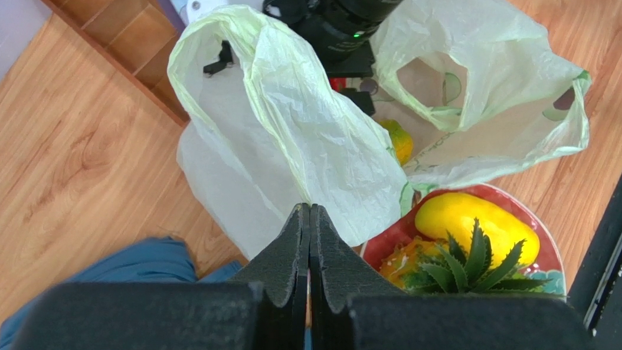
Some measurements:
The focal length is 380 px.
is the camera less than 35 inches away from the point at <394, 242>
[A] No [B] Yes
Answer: B
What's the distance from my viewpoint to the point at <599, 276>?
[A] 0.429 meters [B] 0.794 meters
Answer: A
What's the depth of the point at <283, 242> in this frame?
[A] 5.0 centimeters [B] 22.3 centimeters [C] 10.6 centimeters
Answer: C
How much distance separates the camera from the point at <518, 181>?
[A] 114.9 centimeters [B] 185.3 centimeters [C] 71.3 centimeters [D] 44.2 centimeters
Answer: D
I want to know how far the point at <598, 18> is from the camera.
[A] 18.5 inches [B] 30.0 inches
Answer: A
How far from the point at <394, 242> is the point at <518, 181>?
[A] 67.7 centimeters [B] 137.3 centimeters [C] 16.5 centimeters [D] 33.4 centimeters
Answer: C
